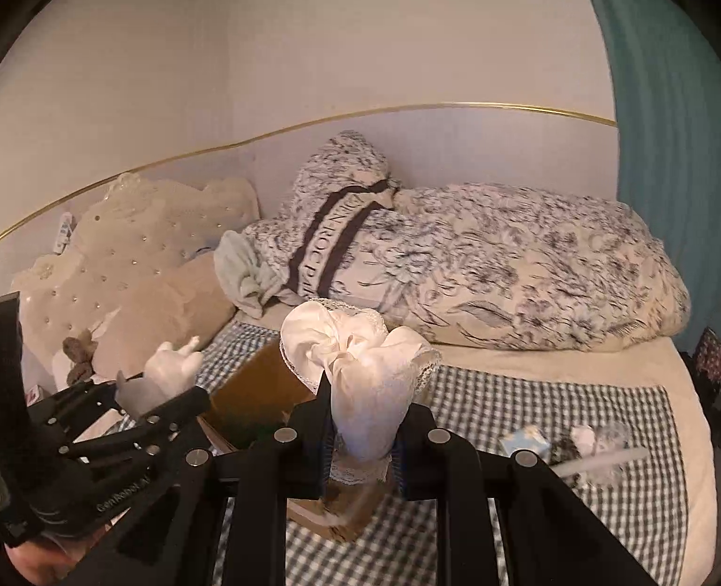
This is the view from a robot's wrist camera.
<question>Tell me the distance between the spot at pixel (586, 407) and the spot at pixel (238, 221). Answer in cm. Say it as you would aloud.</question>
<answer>One hundred seventy-nine centimetres</answer>
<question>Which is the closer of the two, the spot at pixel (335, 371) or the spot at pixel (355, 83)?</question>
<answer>The spot at pixel (335, 371)</answer>
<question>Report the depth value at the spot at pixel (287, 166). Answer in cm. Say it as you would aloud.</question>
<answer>One hundred fifty-two centimetres</answer>
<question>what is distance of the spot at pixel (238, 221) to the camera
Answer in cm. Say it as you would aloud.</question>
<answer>One hundred sixty centimetres</answer>
